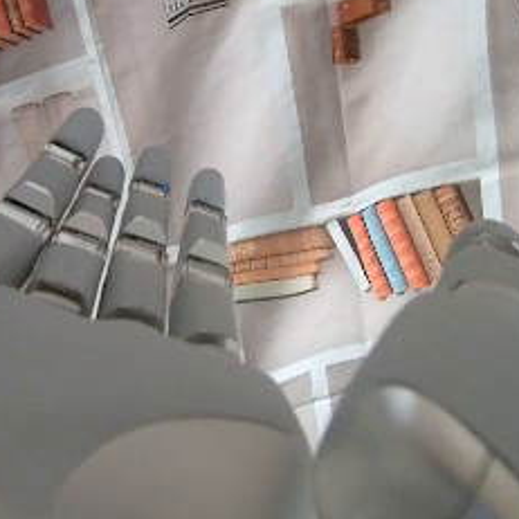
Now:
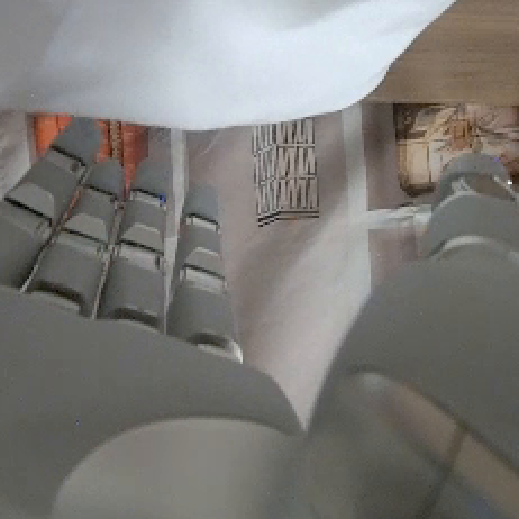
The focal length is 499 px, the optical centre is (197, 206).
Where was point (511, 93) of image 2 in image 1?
out of view
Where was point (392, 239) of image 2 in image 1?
[304, 14]
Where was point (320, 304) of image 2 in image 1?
[242, 95]
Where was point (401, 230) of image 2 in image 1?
[312, 2]
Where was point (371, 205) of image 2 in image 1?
out of view
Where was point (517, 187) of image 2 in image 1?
out of view
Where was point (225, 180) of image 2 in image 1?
out of view
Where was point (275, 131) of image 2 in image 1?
out of view
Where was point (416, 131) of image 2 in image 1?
out of view
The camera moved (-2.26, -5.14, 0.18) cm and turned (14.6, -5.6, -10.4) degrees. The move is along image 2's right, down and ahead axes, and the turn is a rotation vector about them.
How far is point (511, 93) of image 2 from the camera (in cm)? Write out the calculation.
Match in image 1: out of view, so can't triangulate
Depth: about 42.9 cm
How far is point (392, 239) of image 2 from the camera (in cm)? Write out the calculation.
Match in image 1: (304, 14)
Lens distortion: small, but non-square pixels can throw off triangulation
Depth: about 48.6 cm
